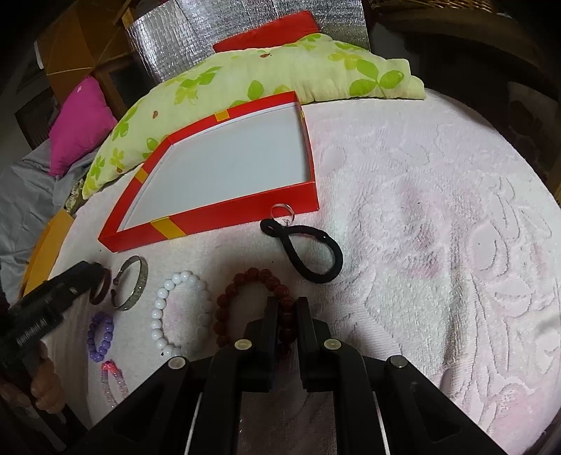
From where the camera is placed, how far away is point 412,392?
0.047 meters

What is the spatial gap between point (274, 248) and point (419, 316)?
11.1 centimetres

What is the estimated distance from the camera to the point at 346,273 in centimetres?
13.6

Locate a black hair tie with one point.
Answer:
(309, 252)

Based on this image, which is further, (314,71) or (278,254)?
(314,71)

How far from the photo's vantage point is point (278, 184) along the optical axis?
199 mm

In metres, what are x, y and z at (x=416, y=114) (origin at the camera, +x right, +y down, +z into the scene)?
(0.213, -0.213, 0.250)

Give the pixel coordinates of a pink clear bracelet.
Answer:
(112, 382)

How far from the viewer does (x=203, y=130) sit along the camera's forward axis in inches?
13.64

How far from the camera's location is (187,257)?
17.8cm

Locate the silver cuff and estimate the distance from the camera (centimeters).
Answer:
(132, 287), 17.8 centimeters

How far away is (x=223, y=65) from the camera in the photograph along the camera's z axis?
317 millimetres

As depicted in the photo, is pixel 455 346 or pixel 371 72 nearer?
pixel 455 346

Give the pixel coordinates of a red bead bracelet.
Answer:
(252, 308)

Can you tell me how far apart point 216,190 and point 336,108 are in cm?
24.3

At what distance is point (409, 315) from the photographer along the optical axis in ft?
0.358

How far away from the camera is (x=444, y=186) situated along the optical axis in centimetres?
16.0

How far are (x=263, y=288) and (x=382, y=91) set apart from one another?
38.7 centimetres

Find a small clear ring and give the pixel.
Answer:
(281,212)

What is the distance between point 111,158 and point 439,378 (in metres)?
0.663

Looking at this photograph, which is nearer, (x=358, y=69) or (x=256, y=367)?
(x=256, y=367)

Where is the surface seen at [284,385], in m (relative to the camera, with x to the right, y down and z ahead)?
(0.000, 0.079, 0.104)
